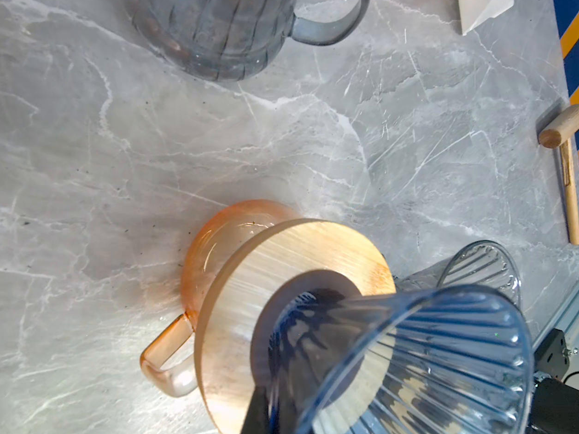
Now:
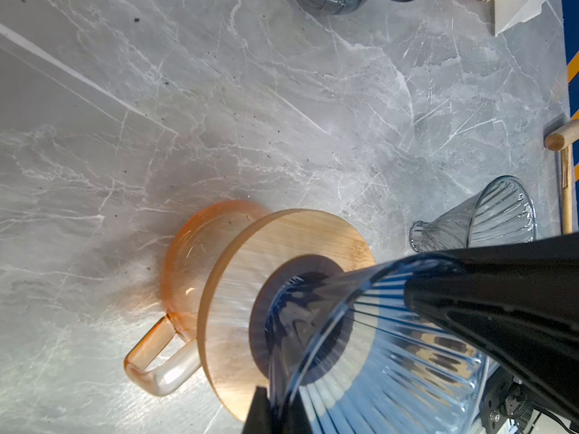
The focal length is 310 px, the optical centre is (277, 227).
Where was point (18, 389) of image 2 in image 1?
out of view
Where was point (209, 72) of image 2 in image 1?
[83, 192]
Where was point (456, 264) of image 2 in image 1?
moved
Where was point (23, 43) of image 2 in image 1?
out of view
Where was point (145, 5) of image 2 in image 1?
out of view
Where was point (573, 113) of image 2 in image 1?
[572, 93]
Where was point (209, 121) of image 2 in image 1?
[93, 250]
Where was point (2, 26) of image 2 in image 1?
out of view
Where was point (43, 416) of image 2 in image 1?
out of view
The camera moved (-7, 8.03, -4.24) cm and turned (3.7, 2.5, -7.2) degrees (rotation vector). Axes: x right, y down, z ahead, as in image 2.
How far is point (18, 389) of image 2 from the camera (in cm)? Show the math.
Match in image 1: out of view, so can't triangulate
Depth ≈ 17.8 cm
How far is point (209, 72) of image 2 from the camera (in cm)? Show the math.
Match in image 1: (83, 192)
Lens distortion: small, but non-square pixels can throw off triangulation
Depth ≈ 21.8 cm
